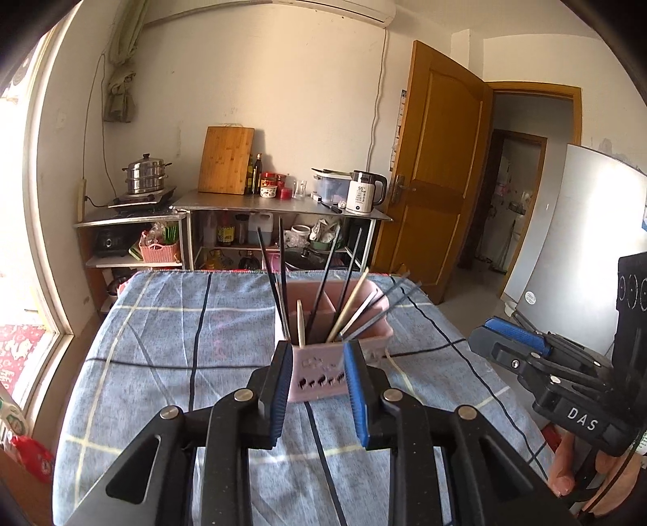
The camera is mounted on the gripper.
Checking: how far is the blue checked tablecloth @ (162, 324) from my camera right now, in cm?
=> The blue checked tablecloth @ (162, 324) sits about 39.7 cm away.
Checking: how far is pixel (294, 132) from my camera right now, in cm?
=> Pixel (294, 132) sits about 140.2 cm away.
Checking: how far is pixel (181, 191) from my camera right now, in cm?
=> Pixel (181, 191) sits about 138.4 cm away.
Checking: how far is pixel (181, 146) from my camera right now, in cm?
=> Pixel (181, 146) sits about 124.2 cm away.
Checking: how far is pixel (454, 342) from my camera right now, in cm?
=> Pixel (454, 342) sits about 47.7 cm away.
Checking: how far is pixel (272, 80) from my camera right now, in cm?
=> Pixel (272, 80) sits about 117.8 cm away.
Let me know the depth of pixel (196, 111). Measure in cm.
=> 115.4 cm from the camera.
